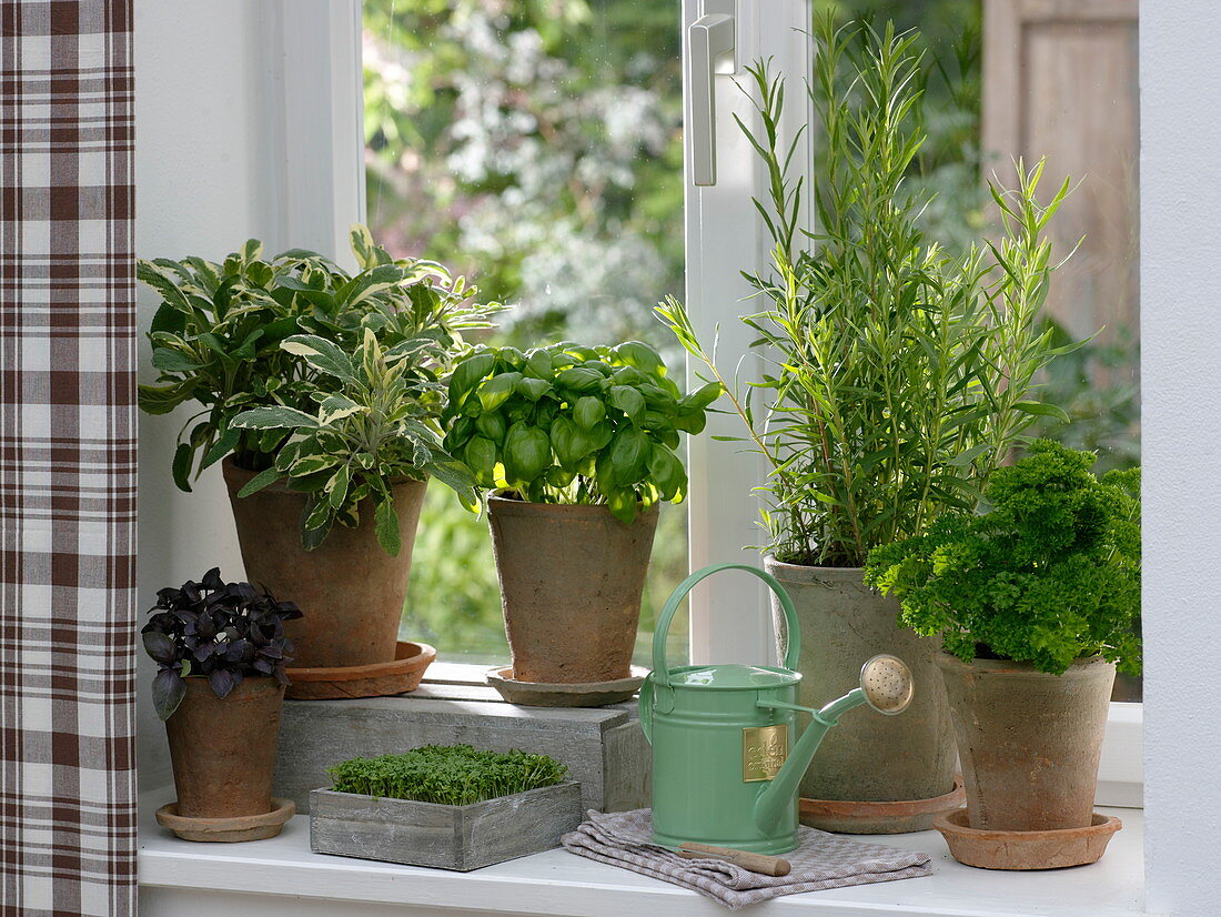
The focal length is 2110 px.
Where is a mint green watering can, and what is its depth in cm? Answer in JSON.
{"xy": [743, 735], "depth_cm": 165.6}
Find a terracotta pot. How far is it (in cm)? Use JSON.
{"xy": [838, 671], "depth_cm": 173.5}
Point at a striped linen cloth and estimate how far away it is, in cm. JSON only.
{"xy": [733, 878], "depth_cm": 158.9}
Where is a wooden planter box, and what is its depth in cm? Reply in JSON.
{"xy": [443, 828], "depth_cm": 164.7}
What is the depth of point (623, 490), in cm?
177.6
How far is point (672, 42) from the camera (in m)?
1.968
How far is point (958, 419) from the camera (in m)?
1.723
